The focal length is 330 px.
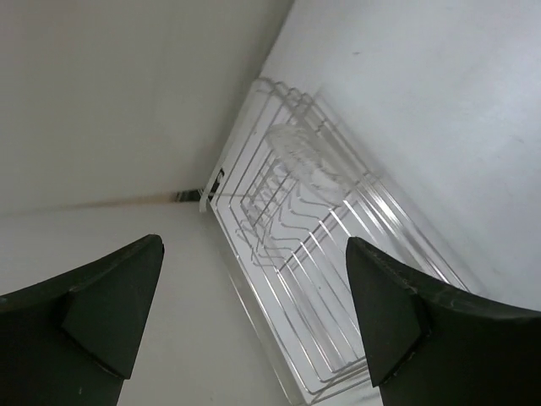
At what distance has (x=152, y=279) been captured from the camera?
139 mm

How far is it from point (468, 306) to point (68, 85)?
0.588 m

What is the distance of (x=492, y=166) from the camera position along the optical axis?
349 millimetres

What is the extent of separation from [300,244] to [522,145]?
359 millimetres

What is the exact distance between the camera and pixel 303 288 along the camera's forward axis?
0.607 meters

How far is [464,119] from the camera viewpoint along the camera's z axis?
1.198 feet

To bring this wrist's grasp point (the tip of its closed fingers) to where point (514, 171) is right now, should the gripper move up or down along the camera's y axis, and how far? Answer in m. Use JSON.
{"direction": "up", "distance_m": 0.052}

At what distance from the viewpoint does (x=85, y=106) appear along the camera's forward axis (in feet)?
1.778

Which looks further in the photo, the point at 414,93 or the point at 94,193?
the point at 94,193

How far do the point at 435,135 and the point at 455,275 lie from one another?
167 mm

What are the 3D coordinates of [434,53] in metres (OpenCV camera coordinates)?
(0.199, -0.177, 0.382)

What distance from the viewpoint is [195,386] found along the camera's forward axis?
611mm

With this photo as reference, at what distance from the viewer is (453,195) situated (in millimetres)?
384

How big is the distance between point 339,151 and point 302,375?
1.416 ft

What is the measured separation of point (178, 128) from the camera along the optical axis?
2.239 ft

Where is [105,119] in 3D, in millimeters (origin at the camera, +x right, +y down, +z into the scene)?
(-279, -152, 579)

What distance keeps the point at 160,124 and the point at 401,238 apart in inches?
19.09

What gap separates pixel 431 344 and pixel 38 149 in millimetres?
658

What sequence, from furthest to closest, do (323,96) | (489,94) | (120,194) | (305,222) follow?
1. (120,194)
2. (305,222)
3. (323,96)
4. (489,94)

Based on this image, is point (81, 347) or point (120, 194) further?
point (120, 194)

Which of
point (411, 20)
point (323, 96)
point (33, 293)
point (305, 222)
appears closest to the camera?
point (33, 293)

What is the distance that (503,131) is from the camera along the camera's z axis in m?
0.337

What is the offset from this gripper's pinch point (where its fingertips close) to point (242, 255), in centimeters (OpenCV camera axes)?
(-4.5, 9.5, 61.3)

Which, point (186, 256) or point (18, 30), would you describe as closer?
point (18, 30)

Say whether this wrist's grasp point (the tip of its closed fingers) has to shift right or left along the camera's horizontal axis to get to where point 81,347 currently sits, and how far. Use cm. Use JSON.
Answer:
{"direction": "left", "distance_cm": 4.3}

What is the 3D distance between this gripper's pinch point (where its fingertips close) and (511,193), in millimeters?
322

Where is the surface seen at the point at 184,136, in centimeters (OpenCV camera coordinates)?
(-17.0, -14.9, 70.8)
